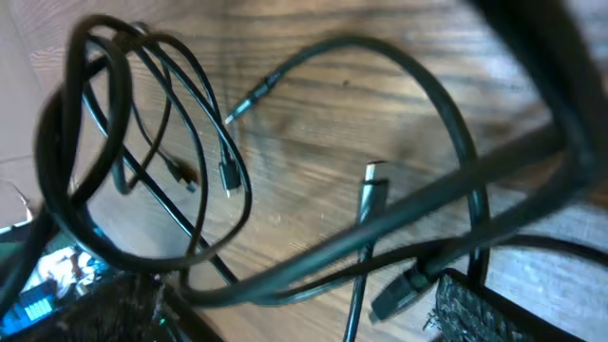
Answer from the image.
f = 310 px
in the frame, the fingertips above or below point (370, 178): below
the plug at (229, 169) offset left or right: left 5.1 cm
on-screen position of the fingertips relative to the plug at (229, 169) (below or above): below
